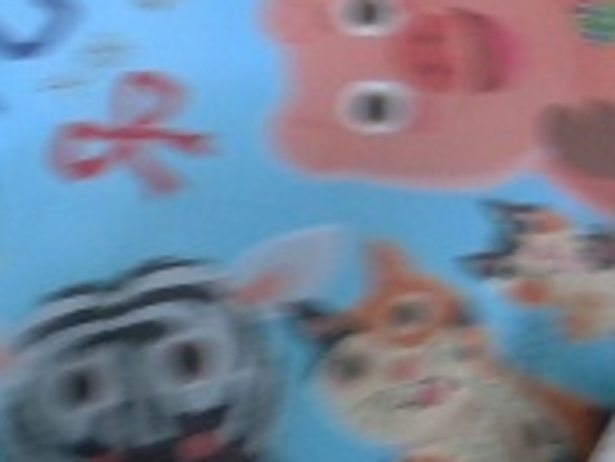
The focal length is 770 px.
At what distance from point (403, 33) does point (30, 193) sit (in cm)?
8.7

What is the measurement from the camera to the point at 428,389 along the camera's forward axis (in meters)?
0.135

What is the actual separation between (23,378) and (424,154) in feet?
0.283

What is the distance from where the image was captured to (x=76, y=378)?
0.130 meters

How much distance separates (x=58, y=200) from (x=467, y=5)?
0.330 ft

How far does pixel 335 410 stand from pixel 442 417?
0.057ft

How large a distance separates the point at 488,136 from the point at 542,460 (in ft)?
0.204

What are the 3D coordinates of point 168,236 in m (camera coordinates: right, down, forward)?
(-0.026, 0.001, 0.143)

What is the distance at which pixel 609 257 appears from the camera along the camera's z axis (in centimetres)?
14.9

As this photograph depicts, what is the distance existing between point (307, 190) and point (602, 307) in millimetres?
56

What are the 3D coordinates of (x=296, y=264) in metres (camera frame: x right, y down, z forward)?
(-0.002, 0.006, 0.143)

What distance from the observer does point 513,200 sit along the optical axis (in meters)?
0.153

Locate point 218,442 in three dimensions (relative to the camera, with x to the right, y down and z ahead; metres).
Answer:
(-0.015, 0.034, 0.128)

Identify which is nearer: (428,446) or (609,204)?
(428,446)

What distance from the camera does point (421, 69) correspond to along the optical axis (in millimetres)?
166

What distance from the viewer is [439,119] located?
0.161 m

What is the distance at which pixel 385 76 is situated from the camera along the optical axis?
0.165m

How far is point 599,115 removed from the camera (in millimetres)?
164

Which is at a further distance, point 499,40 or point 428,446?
point 499,40

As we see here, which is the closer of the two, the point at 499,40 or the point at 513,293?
the point at 513,293

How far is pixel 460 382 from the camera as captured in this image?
136 mm
